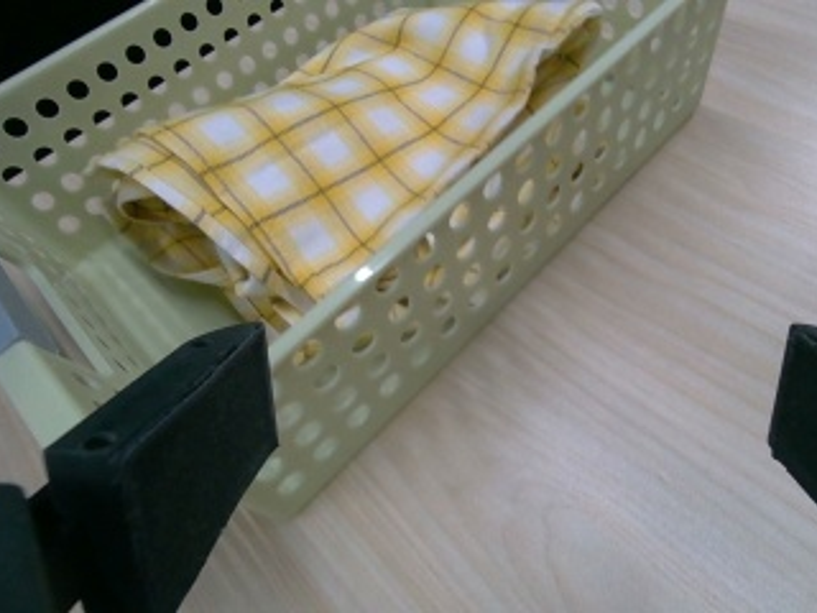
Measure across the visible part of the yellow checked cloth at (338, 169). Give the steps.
Physical span ≈ 22.0 cm
Edges: (150, 258), (583, 55)
Span in the image = sqrt((583 - 150)^2 + (258 - 55)^2) = 478 px
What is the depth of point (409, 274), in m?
0.163
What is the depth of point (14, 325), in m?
0.153
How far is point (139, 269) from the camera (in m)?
0.273
